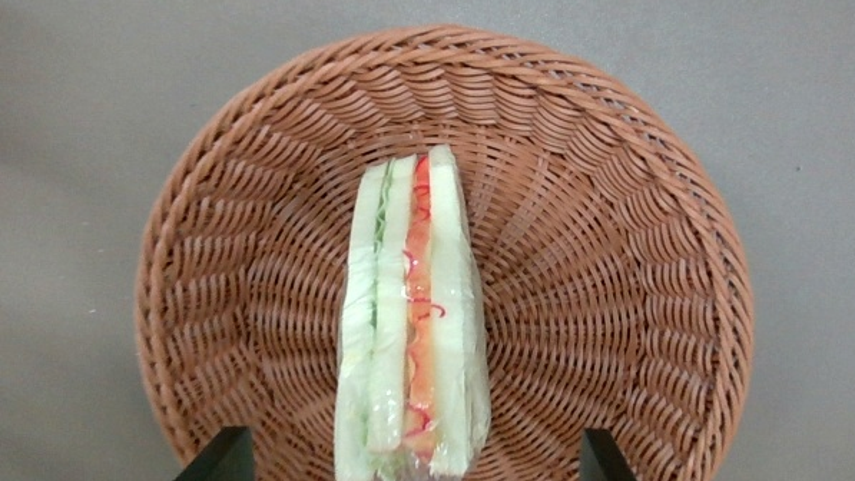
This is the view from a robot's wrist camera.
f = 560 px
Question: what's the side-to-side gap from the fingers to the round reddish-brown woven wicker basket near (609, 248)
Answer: 0.089 m to the right

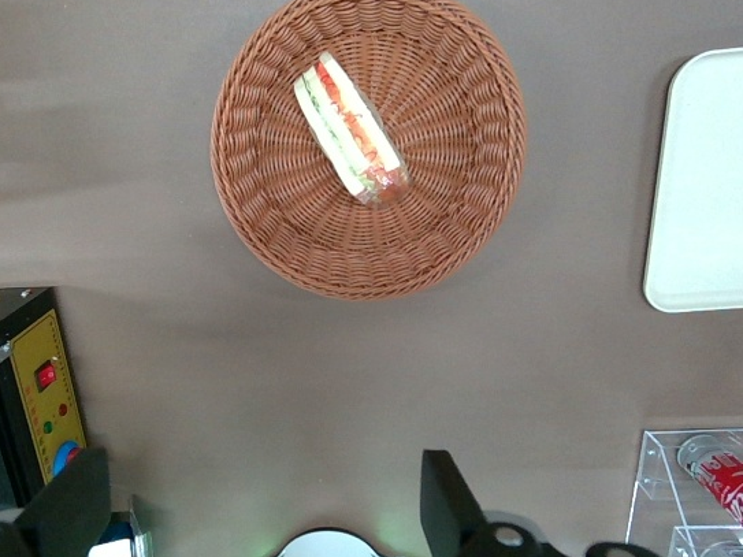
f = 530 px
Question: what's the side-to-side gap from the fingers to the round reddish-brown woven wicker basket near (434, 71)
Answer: 0.134 m to the right

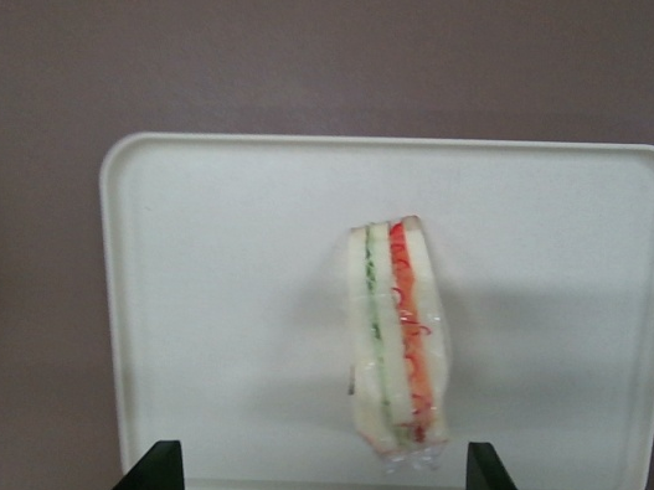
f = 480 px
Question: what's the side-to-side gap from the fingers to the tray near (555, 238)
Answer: 0.140 m to the right

